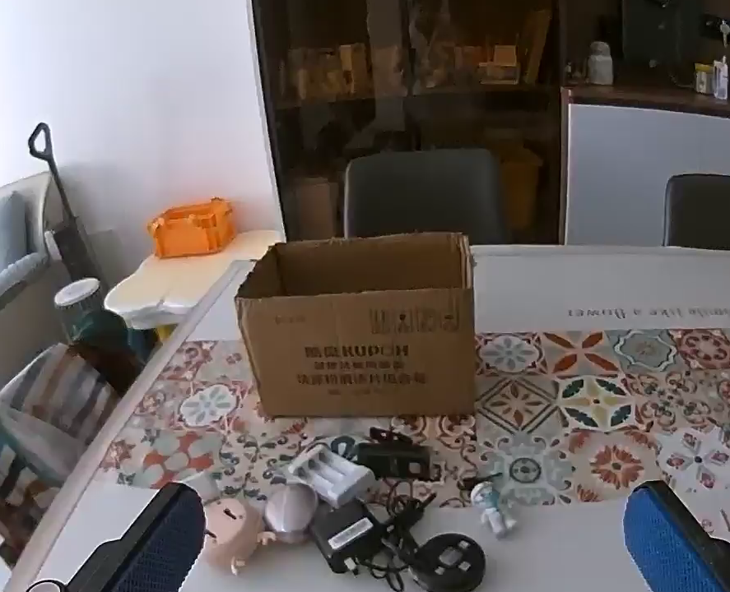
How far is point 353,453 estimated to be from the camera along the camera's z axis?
49.3cm

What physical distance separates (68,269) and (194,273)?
2.256ft

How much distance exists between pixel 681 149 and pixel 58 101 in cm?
235.8

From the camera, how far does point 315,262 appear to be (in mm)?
606

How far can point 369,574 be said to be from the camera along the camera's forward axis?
363mm

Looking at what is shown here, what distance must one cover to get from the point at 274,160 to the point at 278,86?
0.743 feet

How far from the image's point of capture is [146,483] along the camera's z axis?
0.484 m

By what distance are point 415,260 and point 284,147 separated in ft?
3.406

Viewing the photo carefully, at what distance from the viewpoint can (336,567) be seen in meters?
0.359

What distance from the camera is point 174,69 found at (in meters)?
1.723

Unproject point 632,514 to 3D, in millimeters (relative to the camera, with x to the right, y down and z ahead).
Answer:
(60, 49, 95)

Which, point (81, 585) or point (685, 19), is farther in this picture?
point (685, 19)

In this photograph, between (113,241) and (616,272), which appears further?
(113,241)

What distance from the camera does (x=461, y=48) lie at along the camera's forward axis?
1.375 metres

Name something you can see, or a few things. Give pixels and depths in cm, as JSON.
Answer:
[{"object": "open cardboard box", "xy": [361, 326], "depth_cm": 47.9}]

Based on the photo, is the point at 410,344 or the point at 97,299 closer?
the point at 410,344

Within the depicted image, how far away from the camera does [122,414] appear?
0.594m

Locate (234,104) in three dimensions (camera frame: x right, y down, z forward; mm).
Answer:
(-494, -717, 1755)
